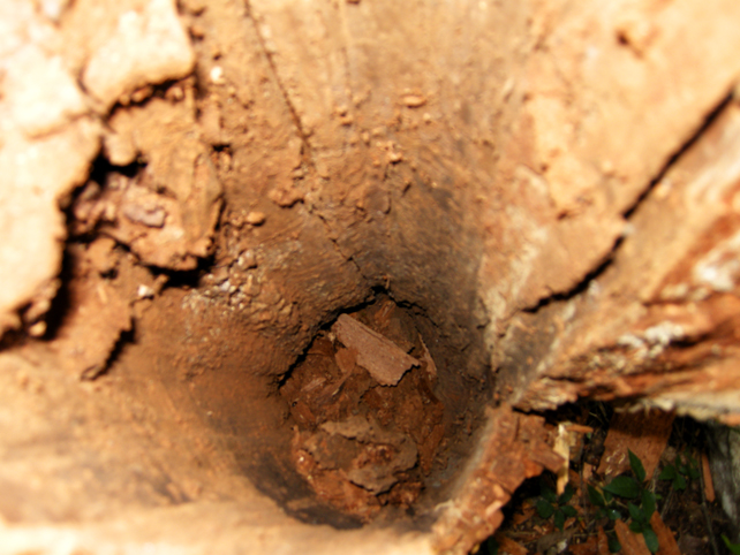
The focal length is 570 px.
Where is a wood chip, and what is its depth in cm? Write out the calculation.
Position in the image: (374, 351)
Edge pixels: (337, 320), (402, 374)
Apparent size = sqrt((402 - 337)^2 + (374 - 320)^2) = 85 px
True size ≈ 7.0 cm
Distance = focal length * true size / apparent size = 570 * 7.0 / 85 = 46.9 cm
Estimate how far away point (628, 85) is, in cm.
21.8
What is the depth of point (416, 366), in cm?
46.9
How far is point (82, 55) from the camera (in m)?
0.247
